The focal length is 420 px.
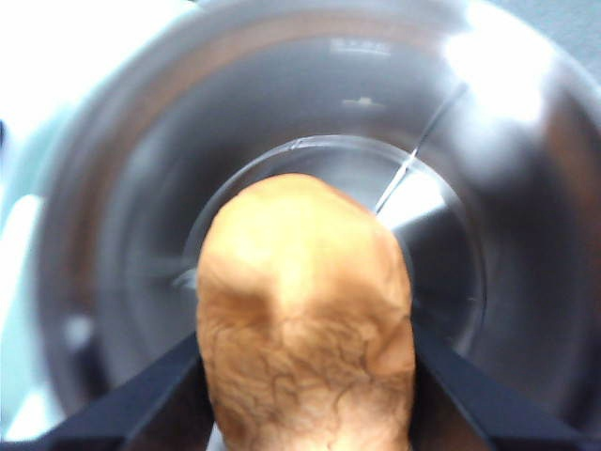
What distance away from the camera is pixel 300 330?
0.258ft

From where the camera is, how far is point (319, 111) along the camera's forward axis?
7.16 inches

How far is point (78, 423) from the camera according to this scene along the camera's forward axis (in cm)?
7.1

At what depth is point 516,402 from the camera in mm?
76

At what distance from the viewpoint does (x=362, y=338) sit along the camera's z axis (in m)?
0.081

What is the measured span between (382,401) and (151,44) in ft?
0.503

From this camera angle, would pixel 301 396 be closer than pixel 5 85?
Yes

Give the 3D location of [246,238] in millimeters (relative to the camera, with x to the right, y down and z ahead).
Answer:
(-12, 3, 81)

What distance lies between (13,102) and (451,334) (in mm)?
208

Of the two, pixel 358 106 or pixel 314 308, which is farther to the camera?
pixel 358 106

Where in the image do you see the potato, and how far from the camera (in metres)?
[305, 329], 0.079 metres

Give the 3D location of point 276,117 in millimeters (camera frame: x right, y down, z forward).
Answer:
(-13, -45, 181)

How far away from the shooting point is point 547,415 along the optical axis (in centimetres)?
7.2

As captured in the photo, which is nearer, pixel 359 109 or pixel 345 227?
pixel 345 227

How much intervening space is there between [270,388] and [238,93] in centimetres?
12.6

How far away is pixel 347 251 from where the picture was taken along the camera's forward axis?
3.23 inches

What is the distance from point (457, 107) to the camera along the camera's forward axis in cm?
17.0
